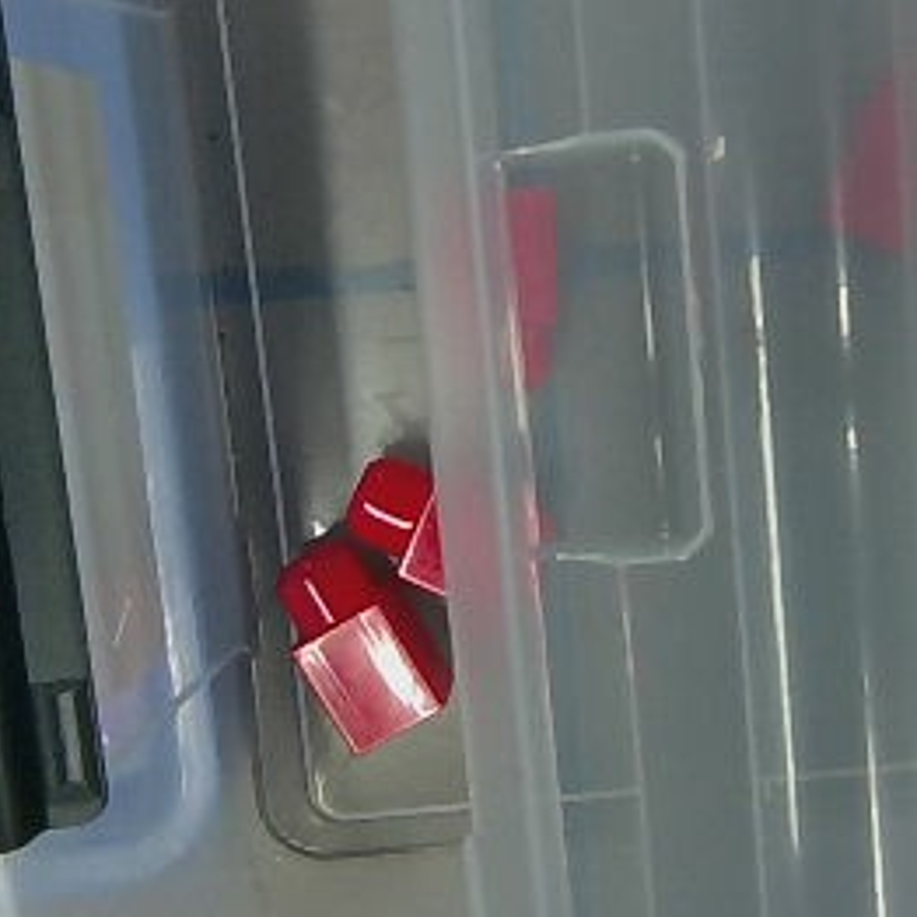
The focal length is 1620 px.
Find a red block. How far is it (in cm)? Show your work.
Position in the image: (365, 652)
Edge pixels: (301, 554), (412, 724)
Span in pixels = √((412 - 301)² + (724 - 554)²) = 203 px
True span ≈ 5.9 cm
Distance = focal length · true span / span in pixels = 1620 · 5.9 / 203 = 47.1 cm
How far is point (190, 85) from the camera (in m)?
0.478
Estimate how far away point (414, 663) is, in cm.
47.2
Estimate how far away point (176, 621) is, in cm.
45.0
